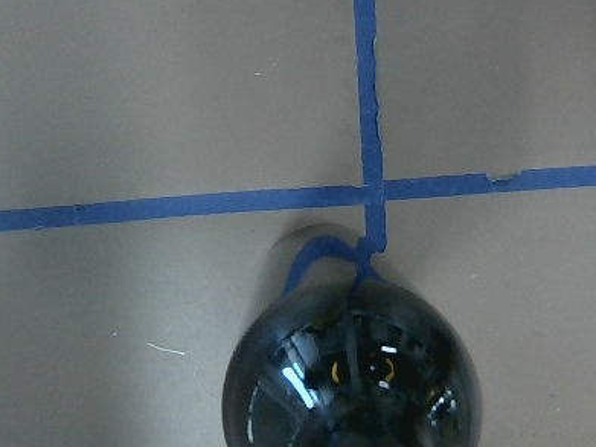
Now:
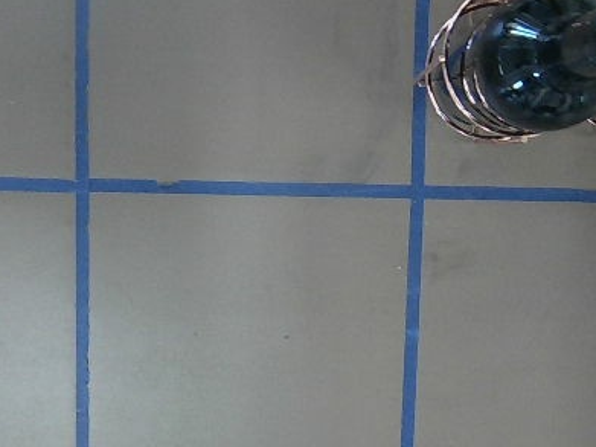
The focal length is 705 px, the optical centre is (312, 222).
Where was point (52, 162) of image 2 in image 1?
[325, 161]
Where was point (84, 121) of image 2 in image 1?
[371, 93]
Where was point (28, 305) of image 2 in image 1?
hidden
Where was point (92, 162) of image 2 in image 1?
[387, 156]
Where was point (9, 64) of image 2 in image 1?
[249, 14]
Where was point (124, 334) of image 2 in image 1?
hidden
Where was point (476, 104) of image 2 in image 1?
out of view
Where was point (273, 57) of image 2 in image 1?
out of view
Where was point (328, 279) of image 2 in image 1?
out of view
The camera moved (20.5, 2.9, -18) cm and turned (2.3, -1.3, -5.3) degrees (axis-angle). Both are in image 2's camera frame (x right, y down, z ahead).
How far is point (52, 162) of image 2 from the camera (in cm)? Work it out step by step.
In image 1: (325, 161)
Lens distortion: small
With the camera's turn undone = (325, 161) rotated by (-2.3, 1.3, 5.3) degrees = (345, 192)
Disparity in x = 345 - 52 = 293 px
Pixels from centre = 345 - 312 = 33 px
Depth = (focal length * move right - pixels from centre * move ahead) / disparity = (705 * 20.5 - 33 * (-18)) / 293 = (14452.5 - (-594)) / 293 = 15046.5 / 293 = 51.4 cm
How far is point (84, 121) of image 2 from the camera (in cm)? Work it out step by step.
In image 1: (371, 93)
Lens distortion: small
With the camera's turn undone = (371, 93) rotated by (-2.3, 1.3, 5.3) degrees = (397, 128)
Disparity in x = 397 - 84 = 313 px
Pixels from centre = 397 - 312 = 85 px
Depth = (focal length * move right - pixels from centre * move ahead) / disparity = (705 * 20.5 - 85 * (-18)) / 313 = (14452.5 - (-1530)) / 313 = 15982.5 / 313 = 51.1 cm
